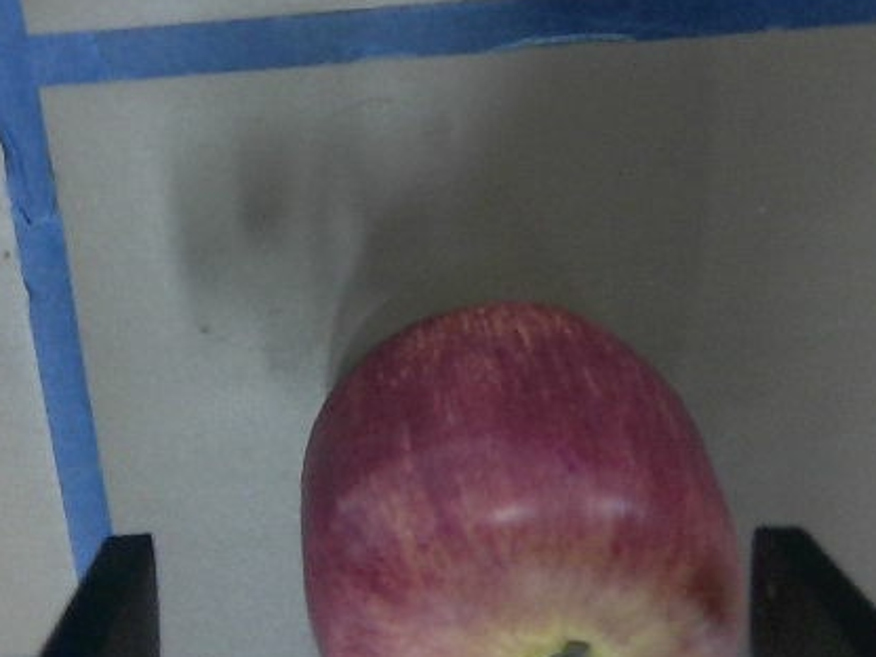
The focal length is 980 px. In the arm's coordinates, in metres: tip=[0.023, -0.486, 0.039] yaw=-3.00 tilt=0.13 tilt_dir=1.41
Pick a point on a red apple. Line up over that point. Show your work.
Red apple: pixel (519, 535)
Spot straight below the gripper: (448, 552)
Gap right in the picture ≈ 0.010 m
Gap up in the picture ≈ 0.014 m
Picture right, in the arm's axes = (cos(yaw), sin(yaw)) = (cos(-3.00), sin(-3.00)) = (-0.990, -0.141)
Picture up, in the arm's axes = (-sin(yaw), cos(yaw)) = (0.141, -0.990)
Move = gap right × picture right + gap up × picture up = 0.010 × (-0.990, -0.141) + 0.014 × (0.141, -0.990) = (-0.008, -0.015) m
New position = tip + move = (0.023, -0.486) + (-0.008, -0.015) = (0.015, -0.501) m
Length of the move = √((-0.008)² + (-0.015)²) = 0.017 m
Already lined up (within 0.02 m)? 0.017 < 0.02, so yes
